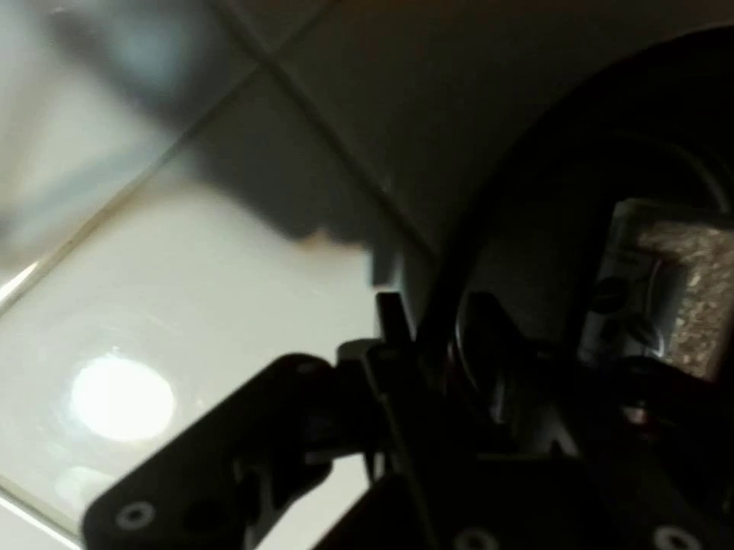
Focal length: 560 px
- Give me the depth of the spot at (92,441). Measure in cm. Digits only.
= 18.5
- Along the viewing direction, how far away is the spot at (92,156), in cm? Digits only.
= 16.0
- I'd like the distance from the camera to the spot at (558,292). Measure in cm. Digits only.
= 19.8
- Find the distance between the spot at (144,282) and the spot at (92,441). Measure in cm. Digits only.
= 5.9
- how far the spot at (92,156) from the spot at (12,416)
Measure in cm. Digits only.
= 8.9
